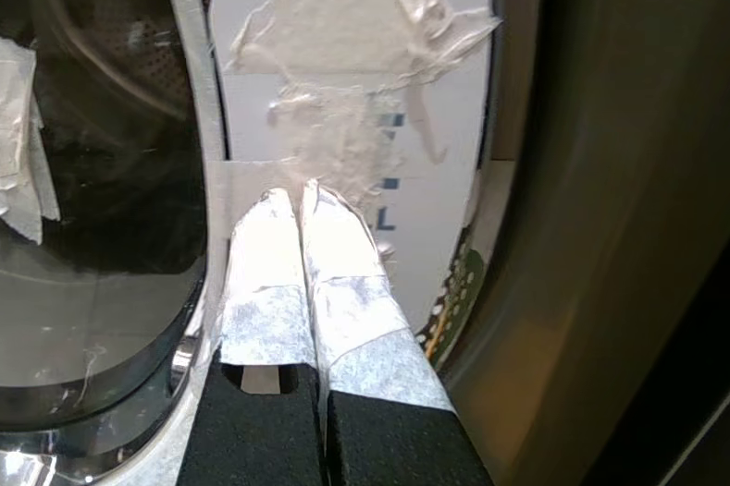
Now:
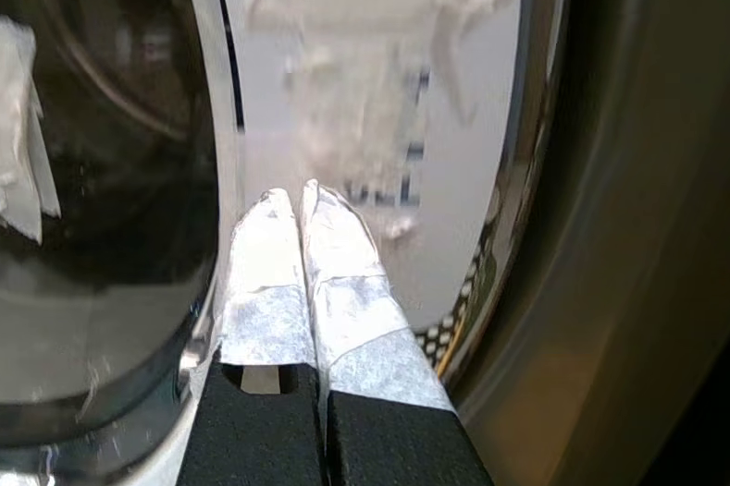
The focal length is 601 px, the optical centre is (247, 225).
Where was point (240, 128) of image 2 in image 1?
[226, 159]
